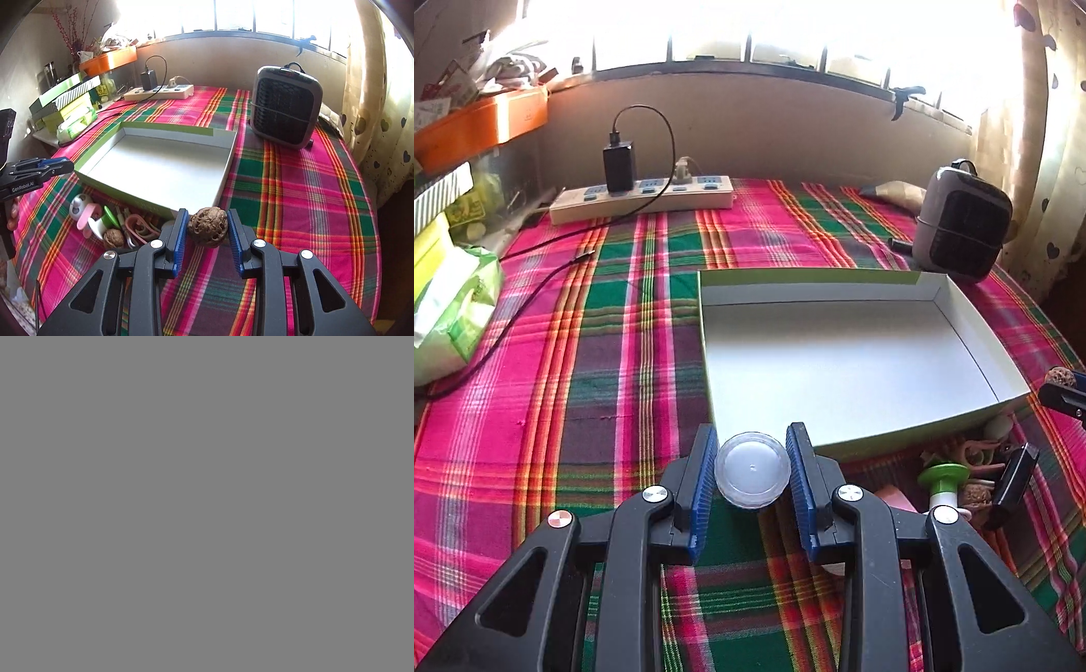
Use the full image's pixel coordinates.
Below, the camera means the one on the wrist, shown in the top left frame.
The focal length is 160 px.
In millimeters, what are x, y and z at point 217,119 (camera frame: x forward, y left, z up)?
(331, -27, 119)

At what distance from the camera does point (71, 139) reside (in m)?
0.326

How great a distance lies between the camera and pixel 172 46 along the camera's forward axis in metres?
0.484

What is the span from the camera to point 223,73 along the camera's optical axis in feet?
1.681

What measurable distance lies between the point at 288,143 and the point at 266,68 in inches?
5.11

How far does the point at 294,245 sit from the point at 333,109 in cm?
57.0

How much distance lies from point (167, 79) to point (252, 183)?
61.6cm

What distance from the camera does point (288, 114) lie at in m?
0.213

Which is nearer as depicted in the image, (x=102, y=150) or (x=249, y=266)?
(x=249, y=266)

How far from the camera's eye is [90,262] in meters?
0.135

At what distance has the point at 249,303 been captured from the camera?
0.363ft

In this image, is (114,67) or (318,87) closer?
(318,87)

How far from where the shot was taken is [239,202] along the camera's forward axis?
19.0cm

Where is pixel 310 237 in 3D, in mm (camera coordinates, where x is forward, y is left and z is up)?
(149, -124, -75)

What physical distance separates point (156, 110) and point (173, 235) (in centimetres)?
37.7

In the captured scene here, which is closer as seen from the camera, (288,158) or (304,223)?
(304,223)

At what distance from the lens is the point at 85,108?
0.374 m

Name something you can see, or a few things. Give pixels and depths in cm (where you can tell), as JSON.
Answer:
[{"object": "grey fan heater", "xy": [285, 106], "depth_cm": 20.8}, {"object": "curtain", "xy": [375, 91]}, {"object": "green-and-white spool", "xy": [103, 223], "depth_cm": 15.1}, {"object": "brown wrinkled walnut", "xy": [208, 226], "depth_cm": 10.1}, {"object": "white round toy", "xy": [78, 205], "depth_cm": 16.9}]
